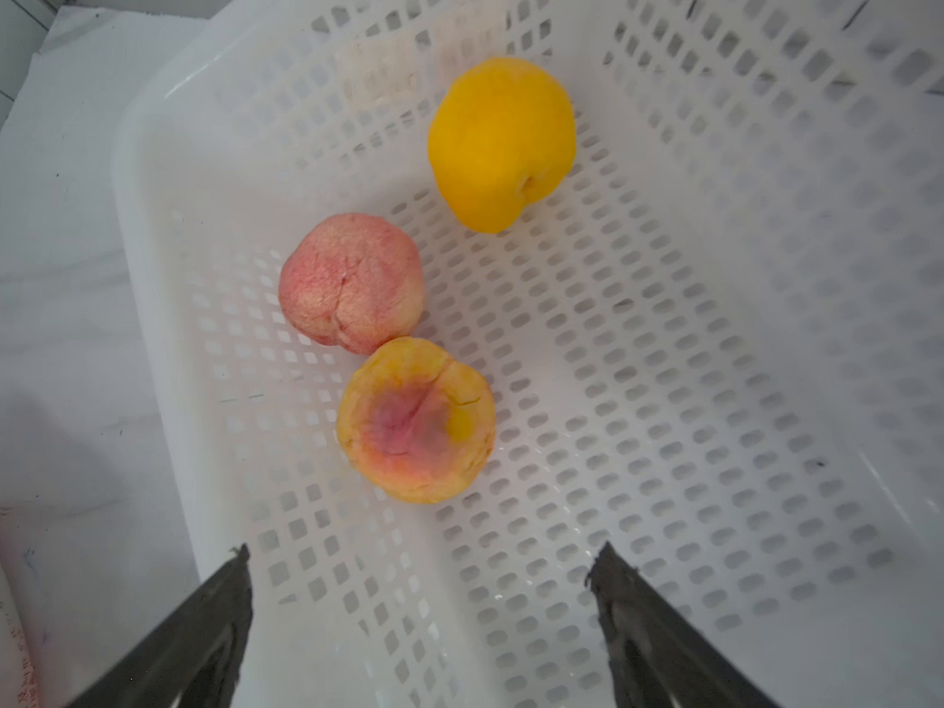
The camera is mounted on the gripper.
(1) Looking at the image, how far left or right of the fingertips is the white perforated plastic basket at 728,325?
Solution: Should be 150 mm to the right.
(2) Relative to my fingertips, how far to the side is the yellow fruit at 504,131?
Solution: About 35 mm to the right.
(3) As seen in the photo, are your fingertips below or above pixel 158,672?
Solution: In the photo, the fingertips are above pixel 158,672.
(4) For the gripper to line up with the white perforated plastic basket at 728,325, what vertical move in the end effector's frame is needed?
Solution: Nudge it 12 mm up.
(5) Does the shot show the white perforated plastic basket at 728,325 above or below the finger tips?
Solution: The white perforated plastic basket at 728,325 appears above the finger tips in the shot.
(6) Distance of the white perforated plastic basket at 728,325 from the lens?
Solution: 196 mm, roughly.
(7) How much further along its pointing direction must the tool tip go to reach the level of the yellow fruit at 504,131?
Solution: About 144 mm.
